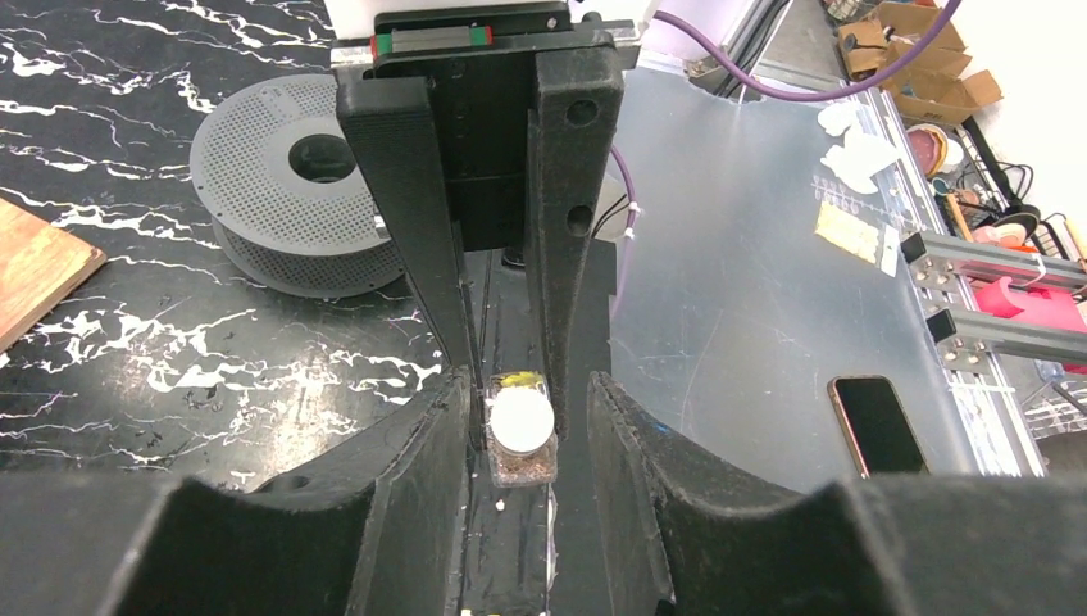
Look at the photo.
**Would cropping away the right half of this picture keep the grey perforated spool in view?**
yes

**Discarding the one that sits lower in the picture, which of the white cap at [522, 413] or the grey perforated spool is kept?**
the grey perforated spool

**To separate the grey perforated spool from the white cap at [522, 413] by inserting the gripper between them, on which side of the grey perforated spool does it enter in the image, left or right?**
right

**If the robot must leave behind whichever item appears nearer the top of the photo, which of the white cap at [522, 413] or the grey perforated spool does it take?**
the white cap

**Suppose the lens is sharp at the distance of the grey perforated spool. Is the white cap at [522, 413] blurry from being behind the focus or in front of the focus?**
in front of the focus

